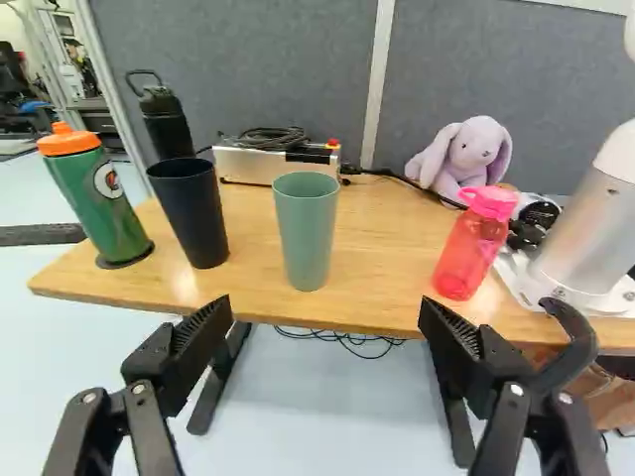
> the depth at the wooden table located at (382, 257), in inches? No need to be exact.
about 18 in
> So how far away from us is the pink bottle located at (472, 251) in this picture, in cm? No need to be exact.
about 32 cm
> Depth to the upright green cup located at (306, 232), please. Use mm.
about 302 mm
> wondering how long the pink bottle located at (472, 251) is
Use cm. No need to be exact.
about 17 cm
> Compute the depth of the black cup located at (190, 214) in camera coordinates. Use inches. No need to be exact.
about 13 in
